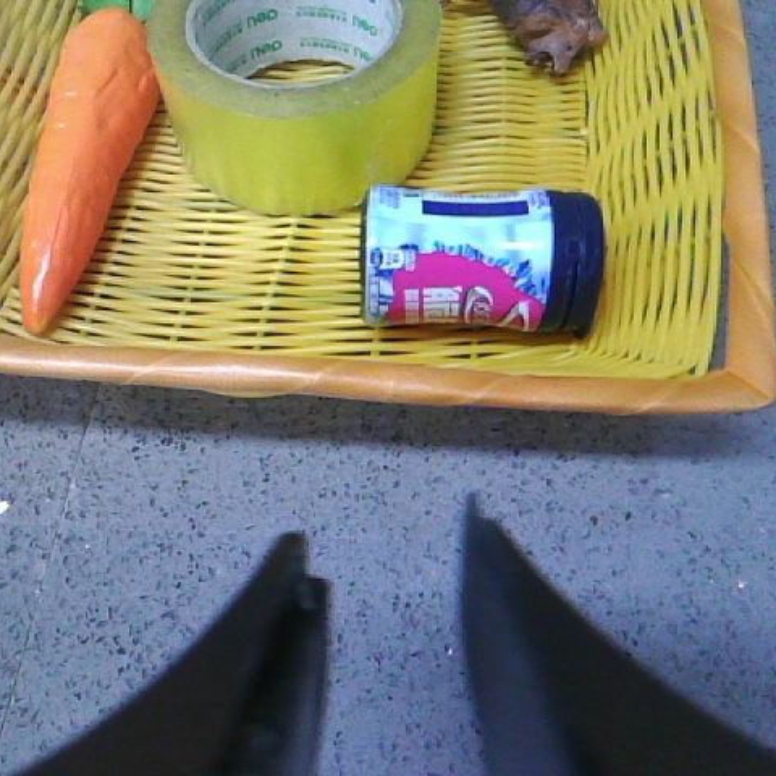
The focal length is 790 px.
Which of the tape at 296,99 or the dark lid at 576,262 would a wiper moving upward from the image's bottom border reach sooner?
the dark lid
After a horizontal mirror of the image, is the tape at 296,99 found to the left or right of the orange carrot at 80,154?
left
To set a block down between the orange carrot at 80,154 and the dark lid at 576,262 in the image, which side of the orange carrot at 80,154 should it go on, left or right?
right
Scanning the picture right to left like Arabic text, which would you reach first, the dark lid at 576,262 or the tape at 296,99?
the dark lid
